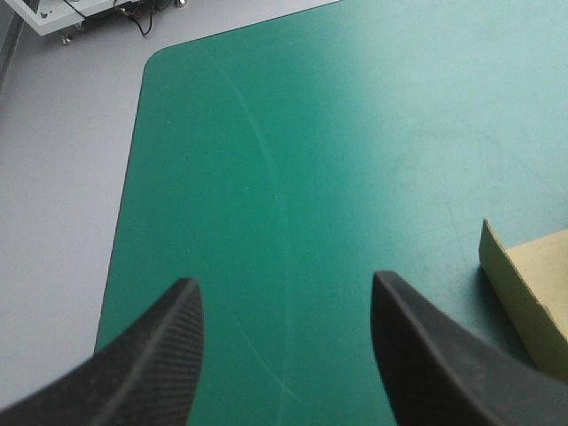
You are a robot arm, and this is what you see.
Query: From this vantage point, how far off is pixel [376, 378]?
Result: I'd say 35.2 centimeters.
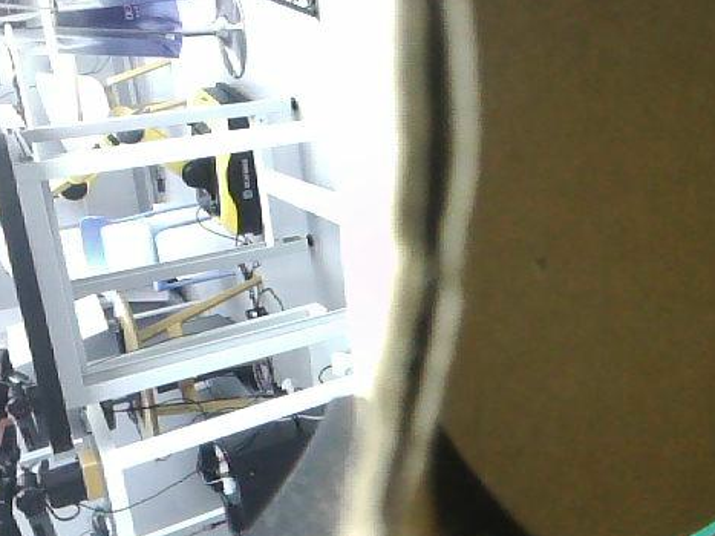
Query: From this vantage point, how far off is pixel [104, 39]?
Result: I'd say 287.8 centimeters.
